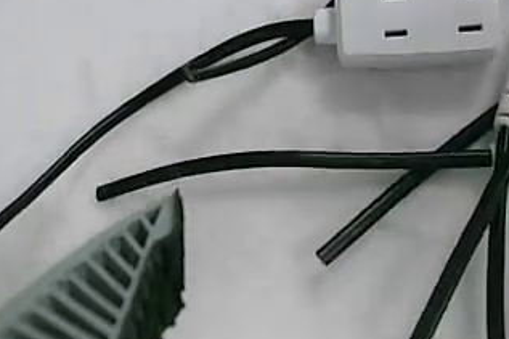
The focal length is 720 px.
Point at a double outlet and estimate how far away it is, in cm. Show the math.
Position in the image: (416, 16)
Edge pixels: (314, 25), (498, 9)
Apparent size = √((498 - 314)² + (25 - 9)²) = 185 px
Physical size ≈ 5.2 cm
Distance = focal length × physical size / apparent size = 720 × 5.2 / 185 = 20.2 cm
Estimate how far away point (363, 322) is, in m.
0.208
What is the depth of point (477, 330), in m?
0.201
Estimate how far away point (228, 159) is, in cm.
21.9
